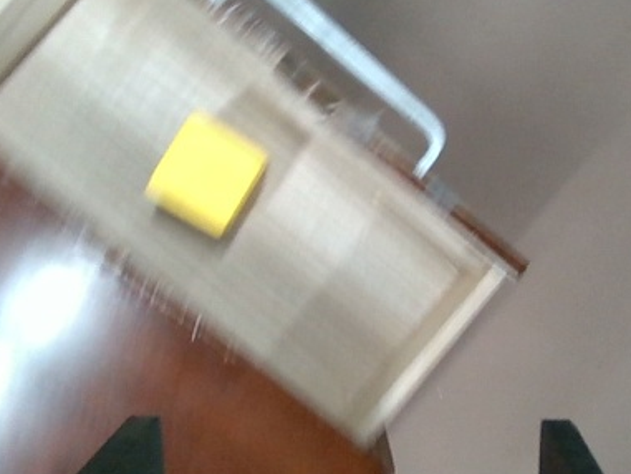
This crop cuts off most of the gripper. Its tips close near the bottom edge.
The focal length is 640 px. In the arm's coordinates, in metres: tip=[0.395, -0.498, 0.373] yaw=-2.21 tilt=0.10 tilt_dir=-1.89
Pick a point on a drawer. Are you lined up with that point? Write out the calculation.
Drawer: pixel (355, 287)
Going straight down, the gripper lands at: (337, 282)
Offset right in the picture ≈ 0.012 m
Offset up in the picture ≈ -0.005 m
Picture right, in the arm's axes = (cos(yaw), sin(yaw)) = (cos(-2.21), sin(-2.21)) = (-0.597, -0.803)
Picture up, in the arm's axes = (-sin(yaw), cos(yaw)) = (0.803, -0.597)
Move = offset right · picture right + offset up · picture up = 0.012 · (-0.597, -0.803) + (-0.005) · (0.803, -0.597) = (-0.011, -0.007) m
Goal = tip + move = (0.395, -0.498) + (-0.011, -0.007) = (0.384, -0.505) m
Length of the move = √((-0.011)² + (-0.007)²) = 0.013 m
Lined up (within 0.02 m)? 0.013 < 0.02, so yes
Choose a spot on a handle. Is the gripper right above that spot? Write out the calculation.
Handle: pixel (355, 58)
Going straight down, the gripper lands at: (337, 282)
Offset right in the picture ≈ 0.021 m
Offset up in the picture ≈ 0.169 m
Picture right, in the arm's axes = (cos(yaw), sin(yaw)) = (cos(-2.21), sin(-2.21)) = (-0.597, -0.803)
Picture up, in the arm's axes = (-sin(yaw), cos(yaw)) = (0.803, -0.597)
Move = offset right · picture right + offset up · picture up = 0.021 · (-0.597, -0.803) + 0.169 · (0.803, -0.597) = (0.123, -0.118) m
Goal = tip + move = (0.395, -0.498) + (0.123, -0.118) = (0.518, -0.616) m
Length of the move = √(0.123² + (-0.118)²) = 0.170 m
Lined up (within 0.02 m)? 0.170 ≥ 0.02, so no
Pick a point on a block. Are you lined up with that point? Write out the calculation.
Block: pixel (207, 176)
Going straight down, the gripper lands at: (337, 282)
Offset right in the picture ≈ -0.074 m
Offset up in the picture ≈ 0.072 m
Picture right, in the arm's axes = (cos(yaw), sin(yaw)) = (cos(-2.21), sin(-2.21)) = (-0.597, -0.803)
Picture up, in the arm's axes = (-sin(yaw), cos(yaw)) = (0.803, -0.597)
Move = offset right · picture right + offset up · picture up = -0.074 · (-0.597, -0.803) + 0.072 · (0.803, -0.597) = (0.102, 0.016) m
Goal = tip + move = (0.395, -0.498) + (0.102, 0.016) = (0.497, -0.482) m
Length of the move = √(0.102² + 0.016²) = 0.103 m
Lined up (within 0.02 m)? 0.103 ≥ 0.02, so no
